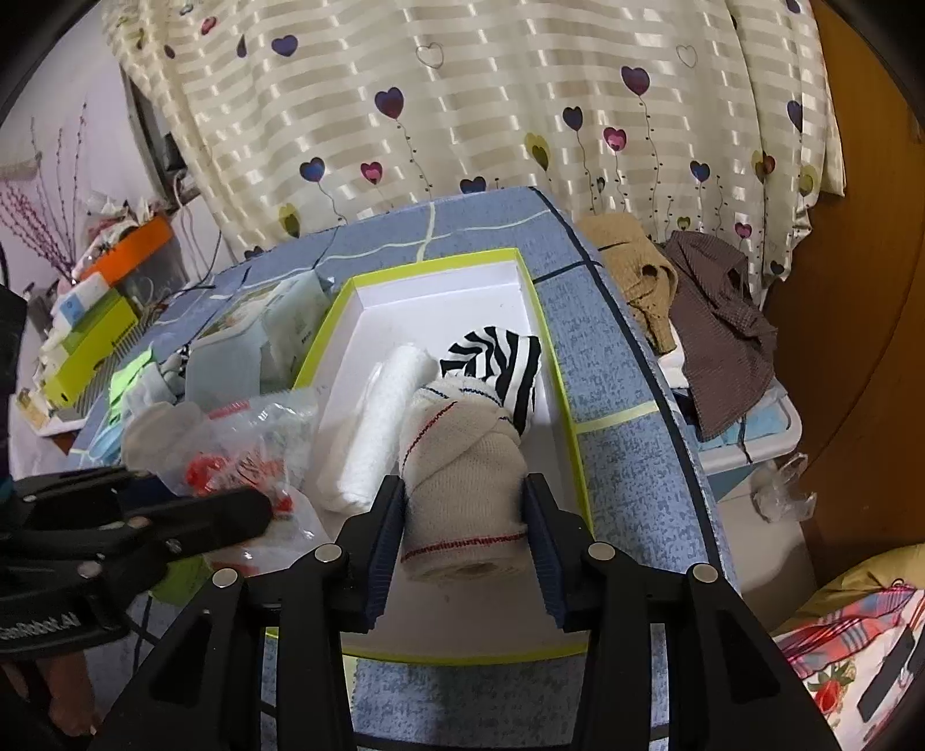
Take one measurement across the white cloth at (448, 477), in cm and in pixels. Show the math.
Physical span ≈ 4.1 cm
Opposite edges: (403, 479), (524, 475)
Span in the image = √((524 - 403)² + (479 - 475)²) = 121 px
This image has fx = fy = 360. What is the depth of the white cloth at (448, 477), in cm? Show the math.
Distance from the camera = focal length · physical span / span in the image = 360 · 4.1 / 121 = 12.2 cm
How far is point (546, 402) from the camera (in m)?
0.19
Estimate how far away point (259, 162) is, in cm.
48.6
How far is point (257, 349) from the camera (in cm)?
20.1
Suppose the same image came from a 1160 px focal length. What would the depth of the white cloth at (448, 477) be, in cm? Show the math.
Distance from the camera = focal length · physical span / span in the image = 1160 · 4.1 / 121 = 39.3 cm
